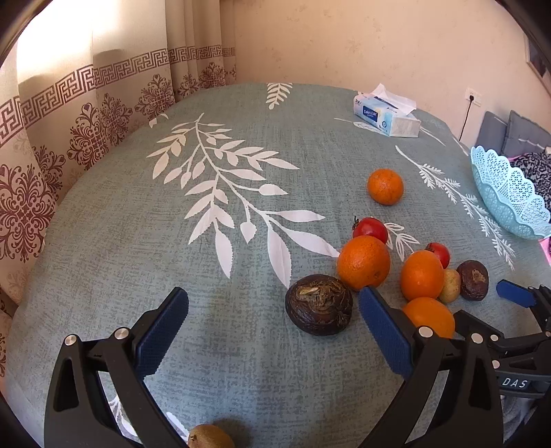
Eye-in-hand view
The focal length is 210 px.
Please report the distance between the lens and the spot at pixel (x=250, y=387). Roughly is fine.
About 10 cm
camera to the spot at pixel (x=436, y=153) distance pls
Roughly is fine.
About 30 cm
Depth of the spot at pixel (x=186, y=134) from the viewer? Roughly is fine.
About 30 cm
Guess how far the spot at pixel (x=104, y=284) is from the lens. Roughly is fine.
About 13 cm
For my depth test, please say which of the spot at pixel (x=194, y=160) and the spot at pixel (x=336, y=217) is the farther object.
The spot at pixel (x=194, y=160)
